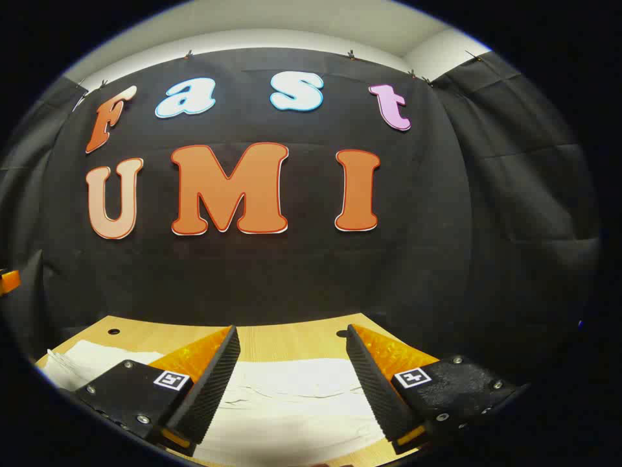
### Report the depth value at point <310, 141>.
approx. 0.606 m

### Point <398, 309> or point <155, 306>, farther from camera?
point <398, 309>

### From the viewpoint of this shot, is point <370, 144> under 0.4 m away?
no

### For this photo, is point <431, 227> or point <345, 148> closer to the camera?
point <345, 148>

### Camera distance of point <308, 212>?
approx. 0.645 m

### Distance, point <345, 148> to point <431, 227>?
approx. 0.500 m

